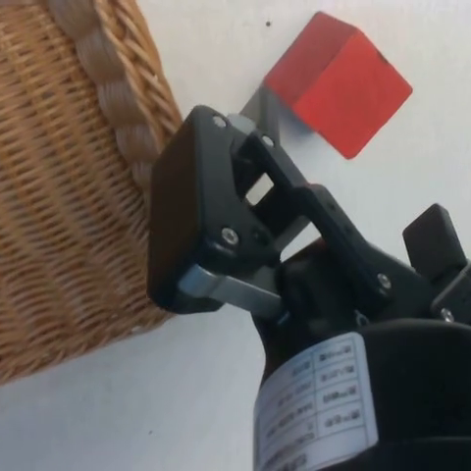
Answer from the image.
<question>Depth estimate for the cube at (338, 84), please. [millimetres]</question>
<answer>Close to 300 mm.</answer>
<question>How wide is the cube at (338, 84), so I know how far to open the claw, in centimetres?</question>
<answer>I'd estimate 6.6 cm.</answer>
